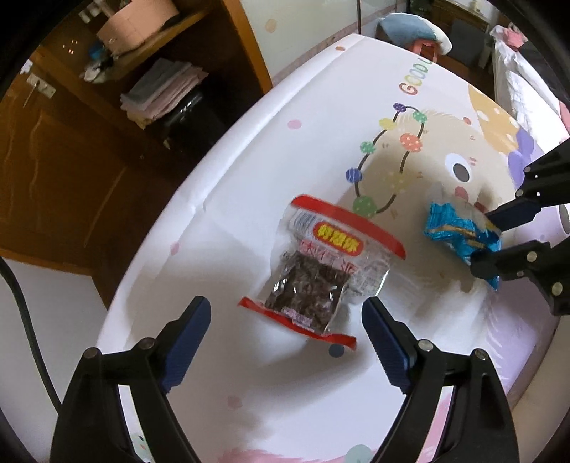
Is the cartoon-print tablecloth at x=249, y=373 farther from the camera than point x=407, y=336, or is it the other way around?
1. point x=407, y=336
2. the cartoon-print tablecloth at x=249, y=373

2

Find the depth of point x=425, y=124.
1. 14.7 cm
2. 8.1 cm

1

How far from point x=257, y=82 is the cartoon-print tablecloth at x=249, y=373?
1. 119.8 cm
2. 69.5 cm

2

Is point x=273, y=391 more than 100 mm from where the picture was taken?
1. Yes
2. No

1

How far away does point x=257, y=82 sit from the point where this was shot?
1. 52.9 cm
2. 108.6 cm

1

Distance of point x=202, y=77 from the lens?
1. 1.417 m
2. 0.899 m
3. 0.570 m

3

